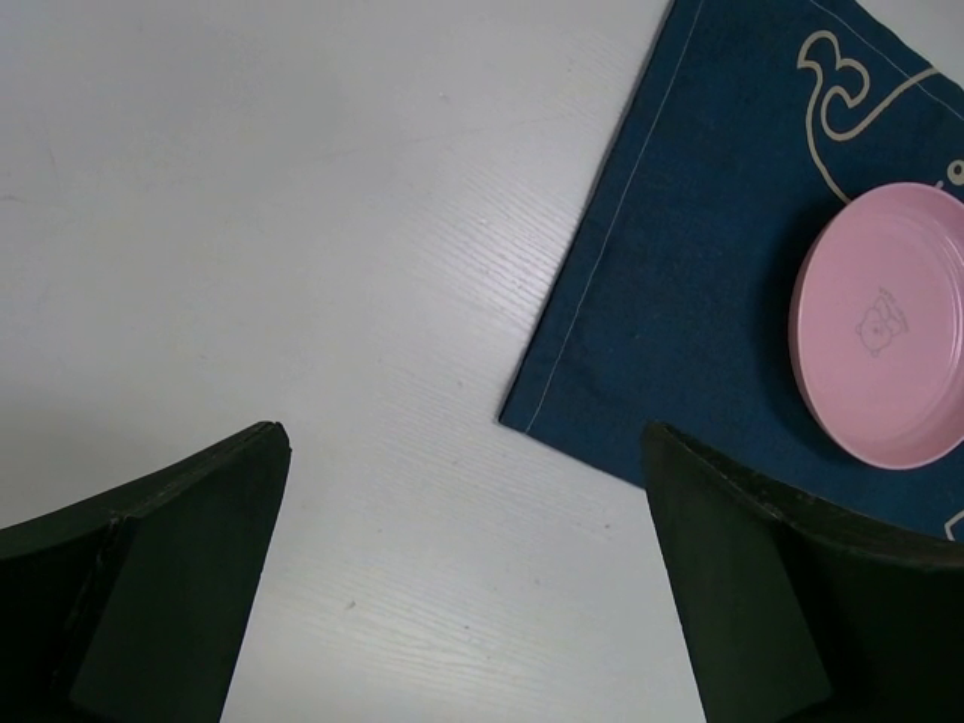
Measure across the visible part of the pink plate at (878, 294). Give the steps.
True span ≈ 19.2 cm
Edge pixels: (876, 189), (876, 466)
Span in the image = 466 − 189 = 277 px
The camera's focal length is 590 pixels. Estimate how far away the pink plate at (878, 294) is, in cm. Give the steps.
Distance from the camera = focal length × true span / span in the image = 590 × 19.2 / 277 = 40.9 cm
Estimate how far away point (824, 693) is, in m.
0.074
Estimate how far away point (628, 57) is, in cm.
36.2
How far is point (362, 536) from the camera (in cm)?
33.3
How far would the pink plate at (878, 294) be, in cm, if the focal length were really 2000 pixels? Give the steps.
Distance from the camera = focal length × true span / span in the image = 2000 × 19.2 / 277 = 138.6 cm
